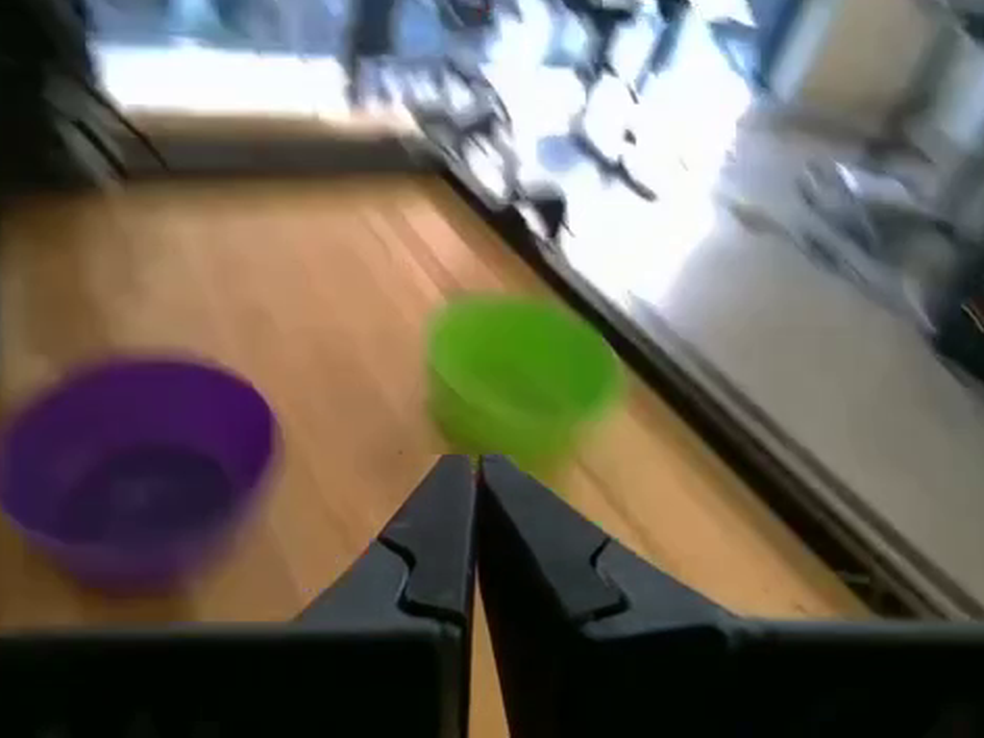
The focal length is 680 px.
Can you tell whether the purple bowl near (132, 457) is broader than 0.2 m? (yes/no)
No

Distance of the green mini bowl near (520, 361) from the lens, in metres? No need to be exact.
0.45

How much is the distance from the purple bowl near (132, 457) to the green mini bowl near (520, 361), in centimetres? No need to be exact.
24

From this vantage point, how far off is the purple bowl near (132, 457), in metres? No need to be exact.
0.34

